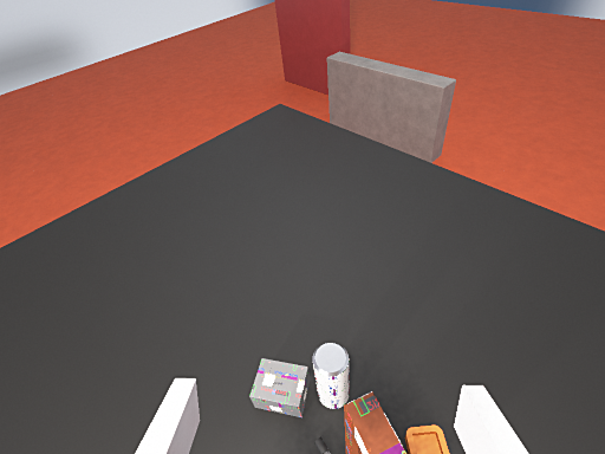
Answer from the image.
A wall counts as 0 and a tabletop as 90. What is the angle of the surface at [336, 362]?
89 degrees
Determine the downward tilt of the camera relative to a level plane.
44 degrees
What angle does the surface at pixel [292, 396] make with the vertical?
90 degrees
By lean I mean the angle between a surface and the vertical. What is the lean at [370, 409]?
90 degrees
